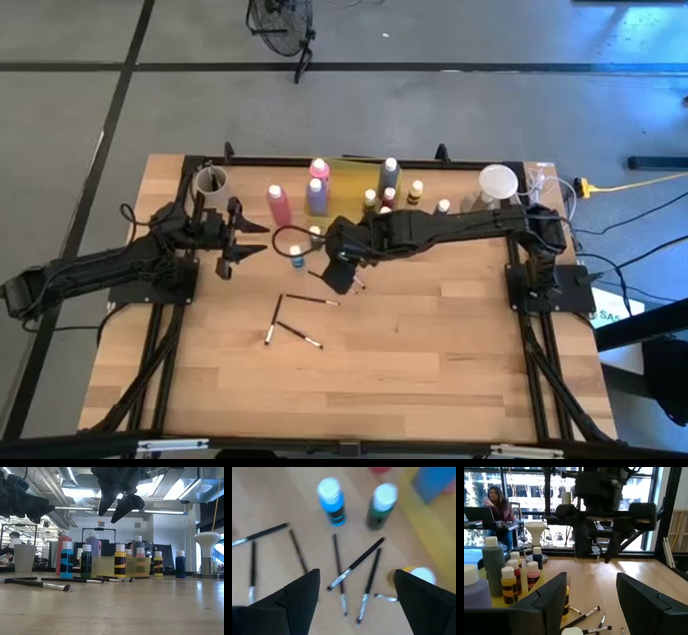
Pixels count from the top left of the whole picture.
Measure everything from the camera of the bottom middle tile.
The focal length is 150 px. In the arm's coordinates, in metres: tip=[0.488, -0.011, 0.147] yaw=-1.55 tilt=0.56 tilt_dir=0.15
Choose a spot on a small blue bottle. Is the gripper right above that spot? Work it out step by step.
Small blue bottle: at (331, 499)
Where the gripper would land: (358, 578)
Offset right in the picture ≈ -0.032 m
Offset up in the picture ≈ 0.098 m
Picture right, in the arm's axes = (cos(yaw), sin(yaw)) = (cos(-1.55), sin(-1.55)) = (0.021, -1.000)
Picture up, in the arm's axes = (-sin(yaw), cos(yaw)) = (1.000, 0.021)
Move = offset right × picture right + offset up × picture up = -0.032 × (0.021, -1.000) + 0.098 × (1.000, 0.021) = (0.097, 0.034) m
New position = tip + move = (0.488, -0.011) + (0.097, 0.034) = (0.585, 0.023) m
Length of the move = √(0.097² + 0.034²) = 0.103 m
Lined up (within 0.02 m)? 0.103 ≥ 0.02, so no
